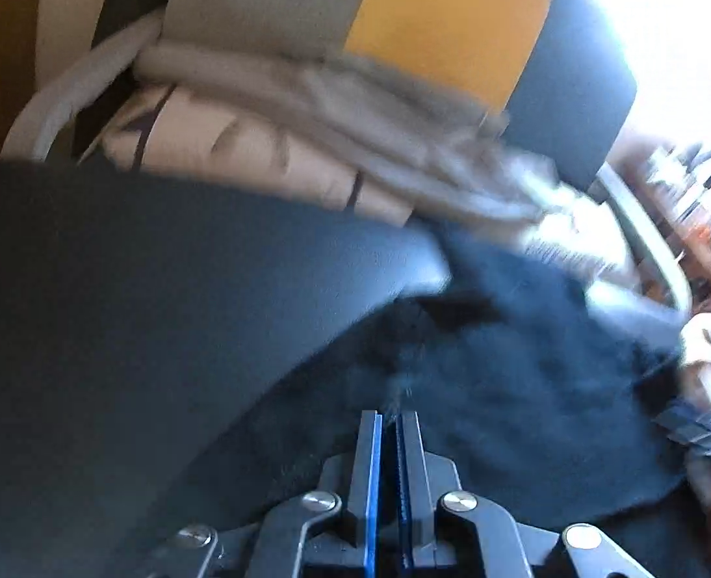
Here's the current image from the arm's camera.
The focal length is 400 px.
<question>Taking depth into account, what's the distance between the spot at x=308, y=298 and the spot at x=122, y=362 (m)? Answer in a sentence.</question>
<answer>The vector from the spot at x=308, y=298 to the spot at x=122, y=362 has a length of 0.136 m.</answer>
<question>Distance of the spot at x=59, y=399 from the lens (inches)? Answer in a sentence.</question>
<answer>In this image, the depth of the spot at x=59, y=399 is roughly 6.9 in.</answer>
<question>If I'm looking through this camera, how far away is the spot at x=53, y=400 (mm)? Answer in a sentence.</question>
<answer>The spot at x=53, y=400 has a depth from the camera of 173 mm.</answer>
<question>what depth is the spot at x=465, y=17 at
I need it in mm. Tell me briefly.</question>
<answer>The depth of the spot at x=465, y=17 is 667 mm.</answer>
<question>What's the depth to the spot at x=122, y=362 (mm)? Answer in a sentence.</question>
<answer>The camera is separated from the spot at x=122, y=362 by 205 mm.</answer>
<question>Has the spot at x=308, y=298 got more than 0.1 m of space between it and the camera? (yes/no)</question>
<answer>Yes</answer>
